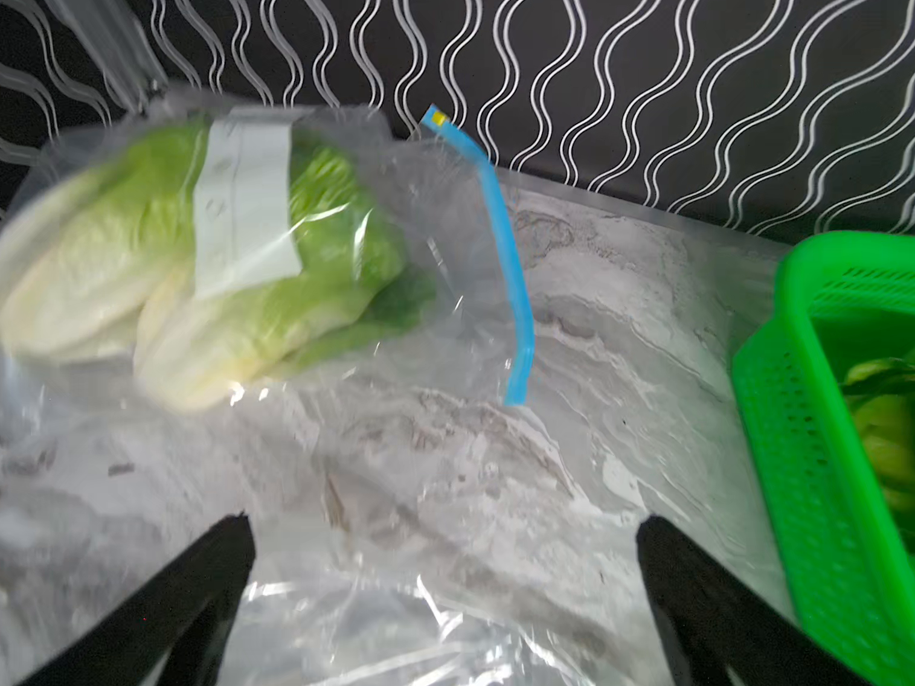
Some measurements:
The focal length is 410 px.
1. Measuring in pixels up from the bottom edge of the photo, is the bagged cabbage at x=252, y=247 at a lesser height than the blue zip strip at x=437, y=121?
yes
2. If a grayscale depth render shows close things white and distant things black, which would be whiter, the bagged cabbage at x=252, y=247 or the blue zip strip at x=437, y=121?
the bagged cabbage
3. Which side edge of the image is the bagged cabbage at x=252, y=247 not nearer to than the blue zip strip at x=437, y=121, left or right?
right
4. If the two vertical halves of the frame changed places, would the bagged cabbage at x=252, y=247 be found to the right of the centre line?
yes
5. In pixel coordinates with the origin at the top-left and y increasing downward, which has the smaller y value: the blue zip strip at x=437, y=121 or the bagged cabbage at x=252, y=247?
the blue zip strip
